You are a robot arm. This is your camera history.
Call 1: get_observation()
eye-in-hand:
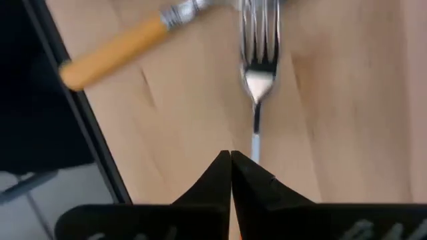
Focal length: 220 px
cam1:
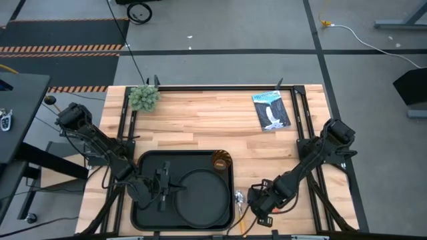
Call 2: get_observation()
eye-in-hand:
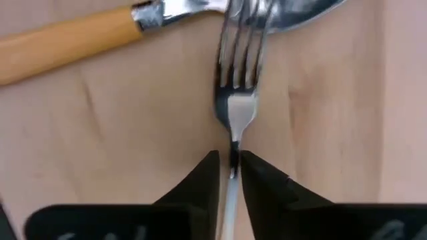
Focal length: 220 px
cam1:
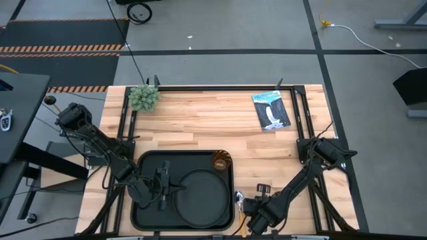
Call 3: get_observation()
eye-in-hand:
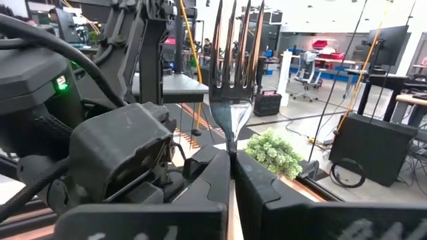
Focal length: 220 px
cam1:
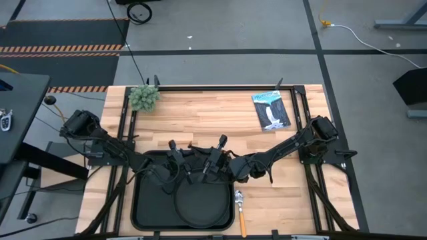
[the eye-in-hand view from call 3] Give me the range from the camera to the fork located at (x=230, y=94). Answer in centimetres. 11.0 cm.
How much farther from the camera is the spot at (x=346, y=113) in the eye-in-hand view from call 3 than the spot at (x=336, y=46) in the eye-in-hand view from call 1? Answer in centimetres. 220.0 cm.
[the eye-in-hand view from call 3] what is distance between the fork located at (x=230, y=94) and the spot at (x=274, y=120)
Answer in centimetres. 386.0 cm.
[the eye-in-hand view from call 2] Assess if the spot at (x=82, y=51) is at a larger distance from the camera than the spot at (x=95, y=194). No.
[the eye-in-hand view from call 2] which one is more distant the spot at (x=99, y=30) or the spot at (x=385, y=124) The spot at (x=385, y=124).
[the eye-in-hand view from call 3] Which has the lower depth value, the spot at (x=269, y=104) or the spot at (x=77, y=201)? The spot at (x=77, y=201).
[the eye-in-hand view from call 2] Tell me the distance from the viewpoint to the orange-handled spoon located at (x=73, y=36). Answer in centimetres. 8.1 cm.
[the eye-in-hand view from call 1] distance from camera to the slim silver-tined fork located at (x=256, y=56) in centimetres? 12.3 cm.
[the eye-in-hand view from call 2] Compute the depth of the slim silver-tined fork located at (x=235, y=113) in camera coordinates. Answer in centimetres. 10.0 cm.
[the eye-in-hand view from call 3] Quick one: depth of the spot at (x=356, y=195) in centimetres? 195.3 cm.
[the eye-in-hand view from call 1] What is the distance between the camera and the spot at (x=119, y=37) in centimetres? 13.6 cm.
